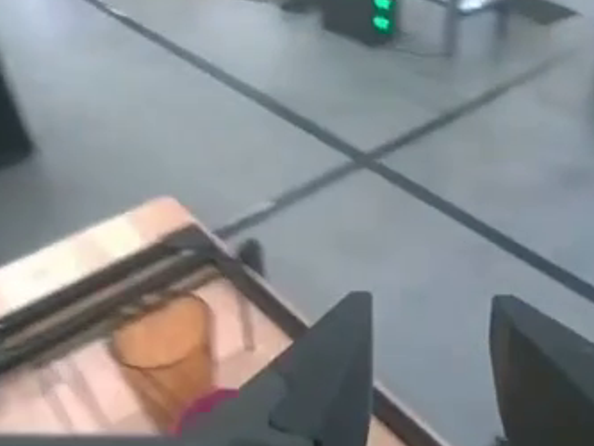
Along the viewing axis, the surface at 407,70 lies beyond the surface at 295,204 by 3.0 feet.
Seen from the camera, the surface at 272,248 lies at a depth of 7.0 feet.
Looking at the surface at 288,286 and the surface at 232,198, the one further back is the surface at 232,198.
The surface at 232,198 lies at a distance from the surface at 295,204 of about 0.8 feet.
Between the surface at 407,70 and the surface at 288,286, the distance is 5.8 feet.
